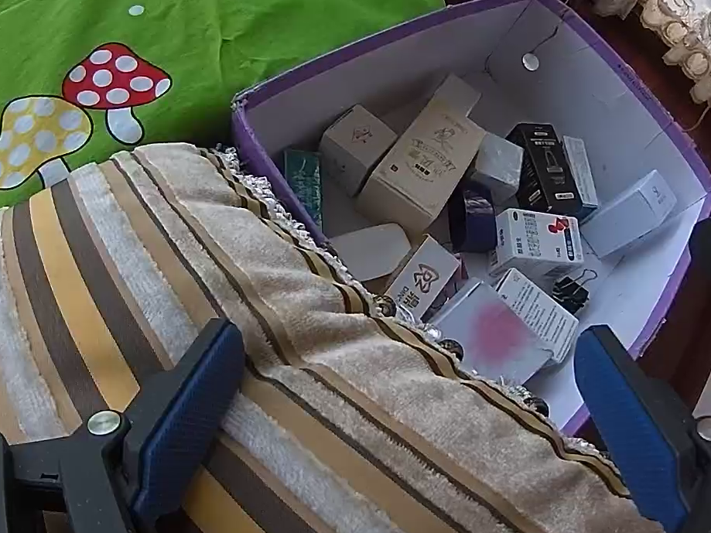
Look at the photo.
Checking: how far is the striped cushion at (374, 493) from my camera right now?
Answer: 8 centimeters
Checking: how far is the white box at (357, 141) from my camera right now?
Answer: 33 centimeters
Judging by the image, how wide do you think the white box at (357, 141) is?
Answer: 4 centimeters
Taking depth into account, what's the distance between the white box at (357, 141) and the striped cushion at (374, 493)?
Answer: 27 centimeters
